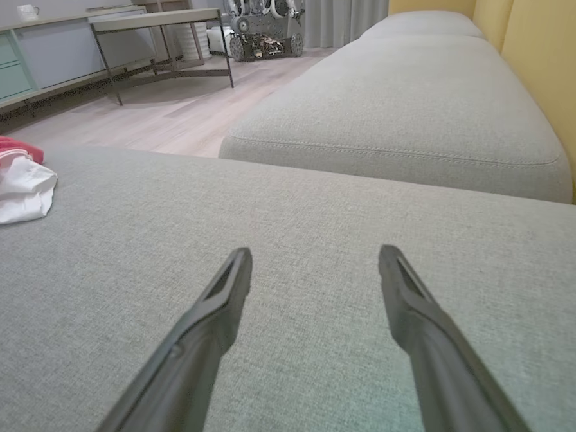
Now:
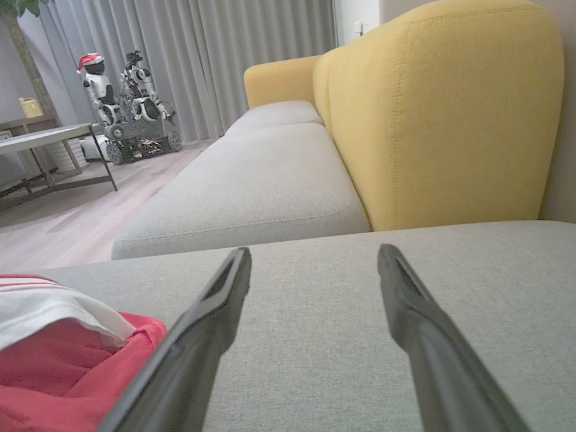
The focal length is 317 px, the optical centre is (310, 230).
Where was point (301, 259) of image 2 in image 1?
[532, 236]
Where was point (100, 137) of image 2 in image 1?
[226, 29]
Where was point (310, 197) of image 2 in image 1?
[497, 131]
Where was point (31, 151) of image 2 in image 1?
[161, 31]
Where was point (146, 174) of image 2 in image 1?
[262, 76]
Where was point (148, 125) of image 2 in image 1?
[274, 21]
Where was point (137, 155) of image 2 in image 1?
[258, 54]
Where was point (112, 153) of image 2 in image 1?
[235, 48]
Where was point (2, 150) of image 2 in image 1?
[136, 22]
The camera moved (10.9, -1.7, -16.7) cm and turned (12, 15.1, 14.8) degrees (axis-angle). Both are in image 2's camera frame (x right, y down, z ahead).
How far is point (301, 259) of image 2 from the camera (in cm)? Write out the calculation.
Match in image 1: (532, 236)
Lens distortion: small
Corrected for the turn = (532, 236) rotated by (-12, -15.1, -14.8) degrees = (430, 257)
Disparity in x = 430 - 301 = 129 px
Pixels from centre = 430 - 310 = 120 px
Depth = (focal length · move right - pixels from centre · move ahead) / disparity = (317 · 10.9 - 120 · (-16.7)) / 129 = (3455.3 - (-2004)) / 129 = 5459.3 / 129 = 42.3 cm
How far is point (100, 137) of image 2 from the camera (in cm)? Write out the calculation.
Match in image 1: (226, 29)
Lens distortion: small
Corrected for the turn = (226, 29) rotated by (-12, -15.1, -14.8) degrees = (98, 131)
Disparity in y = 131 - 137 = -6 px, too small to triangulate
Depth ≈ 322.4 cm
